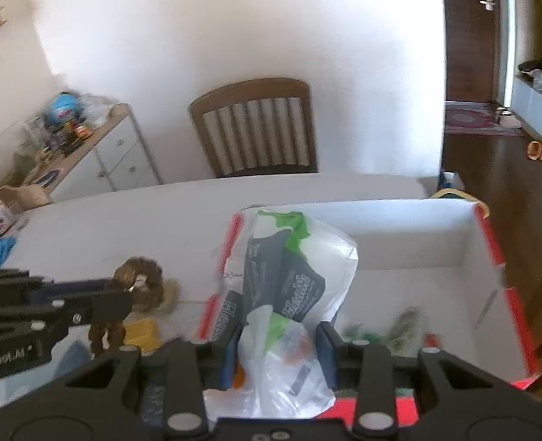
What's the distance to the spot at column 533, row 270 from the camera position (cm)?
roughly 103.2 cm
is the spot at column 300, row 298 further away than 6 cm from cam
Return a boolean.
true
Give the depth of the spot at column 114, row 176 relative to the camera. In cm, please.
roughly 108.0 cm
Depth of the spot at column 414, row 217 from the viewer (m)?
roughly 0.319 m
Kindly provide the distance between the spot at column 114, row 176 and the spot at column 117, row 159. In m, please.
roughly 0.069 m
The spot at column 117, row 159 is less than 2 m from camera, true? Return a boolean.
true
